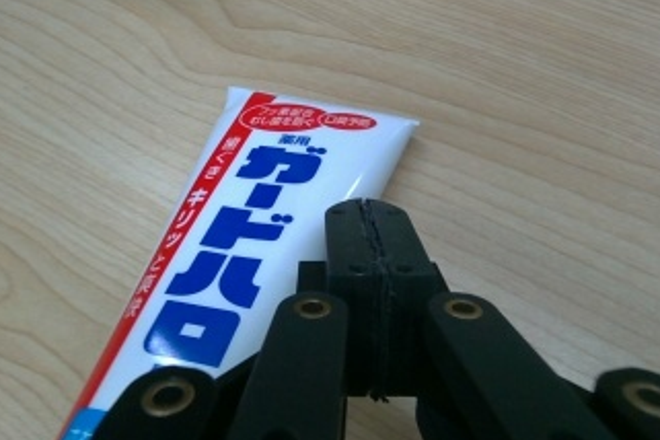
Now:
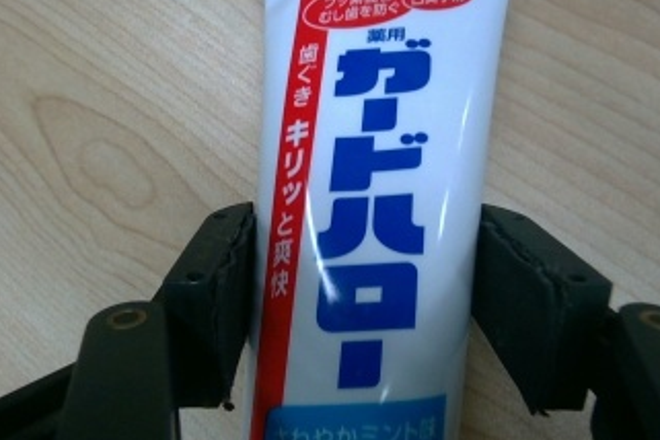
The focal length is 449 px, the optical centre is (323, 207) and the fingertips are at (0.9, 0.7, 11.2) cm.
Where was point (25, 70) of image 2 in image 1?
out of view
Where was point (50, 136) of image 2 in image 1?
out of view
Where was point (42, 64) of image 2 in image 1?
out of view
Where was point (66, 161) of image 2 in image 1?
out of view
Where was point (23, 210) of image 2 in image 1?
out of view
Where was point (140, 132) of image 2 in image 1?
[6, 242]
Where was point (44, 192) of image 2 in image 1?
out of view
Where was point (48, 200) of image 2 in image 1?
out of view
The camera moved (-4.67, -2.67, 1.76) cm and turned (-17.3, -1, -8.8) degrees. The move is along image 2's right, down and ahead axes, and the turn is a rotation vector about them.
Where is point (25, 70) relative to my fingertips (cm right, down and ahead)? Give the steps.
In image 1: out of view, so can't triangulate
Depth ≈ 12.3 cm
Right of the camera = (x - centre x) × depth / focal length = (25 - 323) × 12.3 / 449 = -8.2 cm
Down from the camera = (y - centre y) × depth / focal length = (70 - 207) × 12.3 / 449 = -3.8 cm
Offset = (right, down, depth) - fingertips = (-8.2, -3.8, 12.3) - (0.9, 0.7, 11.2) = (-9.1, -4.5, 1.1) cm
Between the fingers? no
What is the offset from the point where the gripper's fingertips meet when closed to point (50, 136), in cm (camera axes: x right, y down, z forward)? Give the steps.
In image 1: out of view, so can't triangulate
Depth ≈ 12.0 cm
Right of the camera = (x - centre x) × depth / focal length = (50 - 323) × 12.0 / 449 = -7.3 cm
Down from the camera = (y - centre y) × depth / focal length = (136 - 207) × 12.0 / 449 = -1.9 cm
Offset = (right, down, depth) - fingertips = (-7.3, -1.9, 12.0) - (0.9, 0.7, 11.2) = (-8.2, -2.6, 0.8) cm
Between the fingers? no
